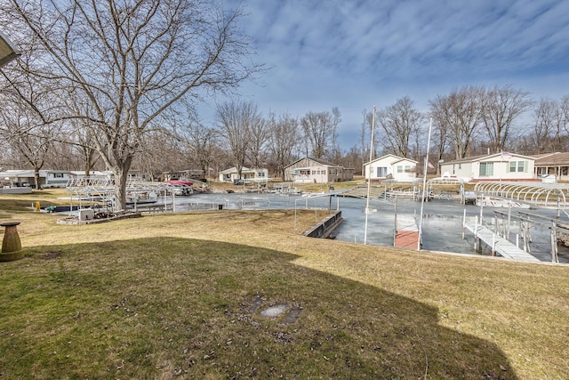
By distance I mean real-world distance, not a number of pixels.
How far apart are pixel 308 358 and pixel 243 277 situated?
240cm

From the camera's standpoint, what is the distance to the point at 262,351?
112 inches

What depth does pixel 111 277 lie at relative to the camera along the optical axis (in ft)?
15.2

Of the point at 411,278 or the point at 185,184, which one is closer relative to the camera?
the point at 411,278

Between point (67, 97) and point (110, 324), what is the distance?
10971mm

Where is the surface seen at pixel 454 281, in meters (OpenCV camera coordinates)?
(3.37, 1.81, 5.18)

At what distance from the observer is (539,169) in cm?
4462

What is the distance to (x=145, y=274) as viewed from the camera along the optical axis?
4828 mm

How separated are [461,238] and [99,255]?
1510 centimetres

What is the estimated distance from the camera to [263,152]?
6378 cm

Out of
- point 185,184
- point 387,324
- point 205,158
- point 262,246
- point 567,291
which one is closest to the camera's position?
point 387,324

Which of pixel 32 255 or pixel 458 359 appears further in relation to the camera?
pixel 32 255

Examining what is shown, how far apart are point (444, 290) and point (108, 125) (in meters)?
11.8

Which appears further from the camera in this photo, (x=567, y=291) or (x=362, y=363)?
(x=567, y=291)

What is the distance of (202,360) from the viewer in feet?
8.69

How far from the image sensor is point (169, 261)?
567 cm

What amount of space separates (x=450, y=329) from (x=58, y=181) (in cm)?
5850

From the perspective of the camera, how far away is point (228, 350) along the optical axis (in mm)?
2834

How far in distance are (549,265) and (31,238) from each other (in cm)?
1448

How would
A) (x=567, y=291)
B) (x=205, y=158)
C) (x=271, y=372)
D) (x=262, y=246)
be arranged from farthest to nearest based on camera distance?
(x=205, y=158) > (x=262, y=246) > (x=567, y=291) > (x=271, y=372)

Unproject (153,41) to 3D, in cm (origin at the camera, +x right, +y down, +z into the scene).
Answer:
(-561, -635, 1121)

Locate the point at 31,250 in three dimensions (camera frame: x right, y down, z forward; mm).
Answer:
(-5794, 1385, 6000)

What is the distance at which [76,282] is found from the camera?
431 centimetres
